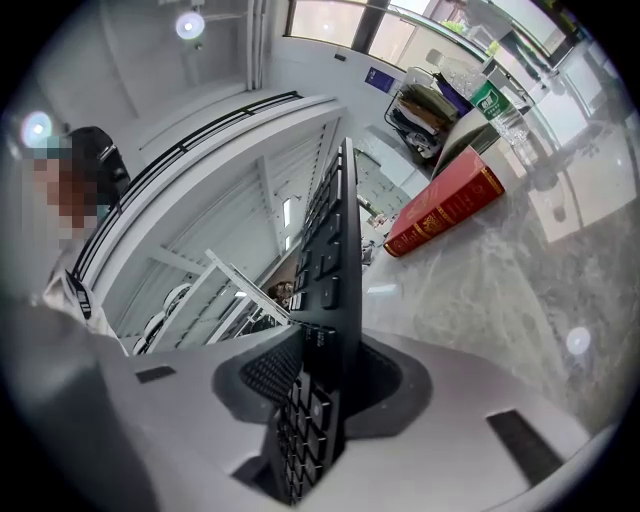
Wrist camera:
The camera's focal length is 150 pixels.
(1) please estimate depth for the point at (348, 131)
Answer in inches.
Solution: 104.6
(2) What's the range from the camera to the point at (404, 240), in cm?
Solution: 30.8
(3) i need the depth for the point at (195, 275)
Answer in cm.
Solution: 245.2
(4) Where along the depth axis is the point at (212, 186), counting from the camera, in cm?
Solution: 146.1
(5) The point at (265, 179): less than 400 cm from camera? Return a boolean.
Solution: True
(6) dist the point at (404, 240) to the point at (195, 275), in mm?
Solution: 3459
